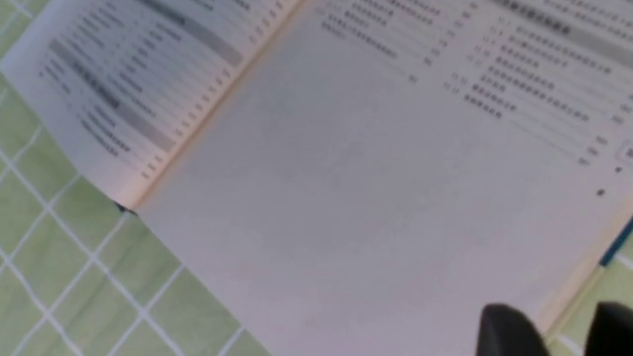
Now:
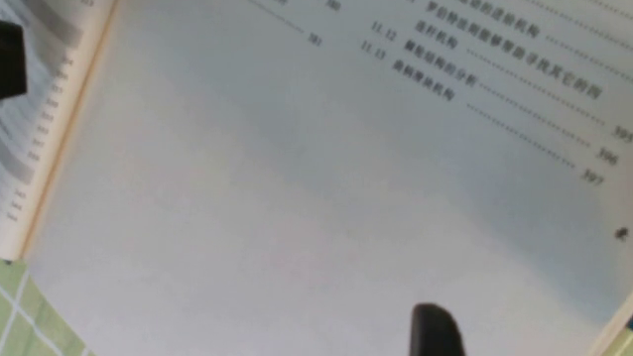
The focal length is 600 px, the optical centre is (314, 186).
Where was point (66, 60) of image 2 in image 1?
[225, 73]
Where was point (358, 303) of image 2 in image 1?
[425, 236]
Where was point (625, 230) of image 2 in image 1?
[603, 191]
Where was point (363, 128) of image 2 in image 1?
[440, 131]
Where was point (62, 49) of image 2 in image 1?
[223, 65]
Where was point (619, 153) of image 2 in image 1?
[599, 150]
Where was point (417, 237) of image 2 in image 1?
[471, 195]
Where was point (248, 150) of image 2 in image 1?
[353, 140]
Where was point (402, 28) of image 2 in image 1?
[471, 78]
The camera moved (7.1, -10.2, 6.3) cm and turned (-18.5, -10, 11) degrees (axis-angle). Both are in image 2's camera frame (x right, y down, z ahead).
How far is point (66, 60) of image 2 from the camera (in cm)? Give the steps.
Match in image 1: (225, 73)
Lens distortion: small
Corrected for the turn = (225, 73) rotated by (18.5, 10, -11) degrees = (284, -133)
Shift in x = 284 − 66 = 218 px
Pixels from centre = 284 − 314 = -30 px
Depth = (focal length × move right − pixels from centre × move ahead) / shift = (600 × 7.1 − (-30) × 6.3) / 218 = (4260 − (-189)) / 218 = 4449 / 218 = 20.4 cm
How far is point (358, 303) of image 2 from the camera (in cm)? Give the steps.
Match in image 1: (425, 236)
Lens distortion: small
Corrected for the turn = (425, 236) rotated by (18.5, 10, -11) degrees = (533, 2)
Shift in y = 2 − 303 = -301 px
Pixels from centre = 2 − 186 = -184 px
Depth = (focal length × move down − pixels from centre × move ahead) / shift = (600 × (-10.2) − (-184) × 6.3) / (-301) = (-6120 − (-1159.2)) / (-301) = -4960.8 / (-301) = 16.5 cm
